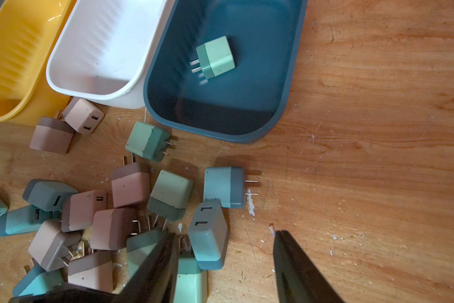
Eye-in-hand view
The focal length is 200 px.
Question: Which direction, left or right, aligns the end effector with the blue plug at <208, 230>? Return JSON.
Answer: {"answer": "left"}

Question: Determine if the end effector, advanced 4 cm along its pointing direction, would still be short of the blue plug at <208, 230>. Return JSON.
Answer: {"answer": true}

